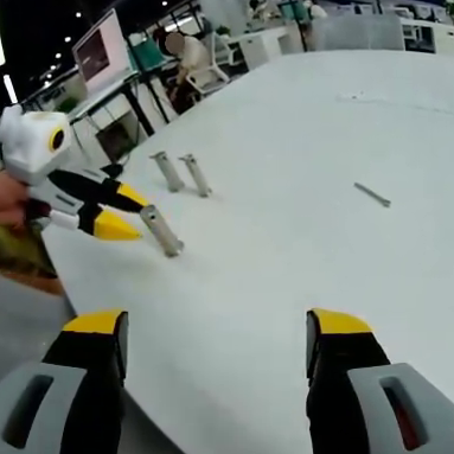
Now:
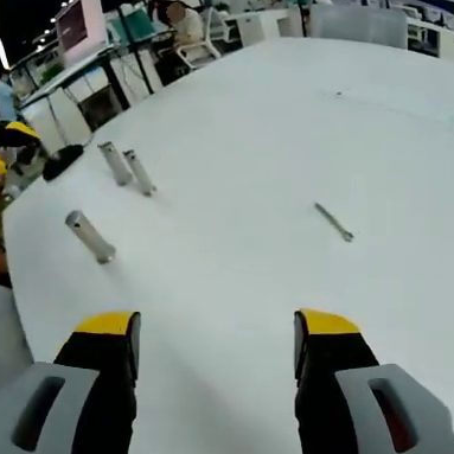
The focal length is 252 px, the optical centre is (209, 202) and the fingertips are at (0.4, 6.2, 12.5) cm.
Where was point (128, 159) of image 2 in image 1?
[187, 163]
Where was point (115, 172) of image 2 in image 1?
[168, 180]
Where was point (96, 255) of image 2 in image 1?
[165, 249]
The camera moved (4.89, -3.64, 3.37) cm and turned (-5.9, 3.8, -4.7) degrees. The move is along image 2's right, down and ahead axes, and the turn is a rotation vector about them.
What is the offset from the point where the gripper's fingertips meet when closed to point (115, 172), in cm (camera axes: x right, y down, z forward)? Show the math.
In image 1: (168, 180)
Lens distortion: too large to triangulate
Estimated depth ≈ 33.2 cm
Right of the camera ≈ -13.1 cm
Down from the camera ≈ -4.2 cm
Offset = (right, down, depth) - fingertips = (-13.1, -4.2, 33.2) - (0.4, 6.2, 12.5) = (-13.5, -10.4, 20.7) cm
Would the fingertips close on that exact spot? no
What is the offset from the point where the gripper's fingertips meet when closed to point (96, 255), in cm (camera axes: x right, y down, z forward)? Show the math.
In image 1: (165, 249)
Lens distortion: too large to triangulate
Estimated depth ≈ 23.8 cm
Right of the camera ≈ -11.7 cm
Down from the camera ≈ 5.5 cm
Offset = (right, down, depth) - fingertips = (-11.7, 5.5, 23.8) - (0.4, 6.2, 12.5) = (-12.1, -0.7, 11.3) cm
Would the fingertips close on that exact spot? no
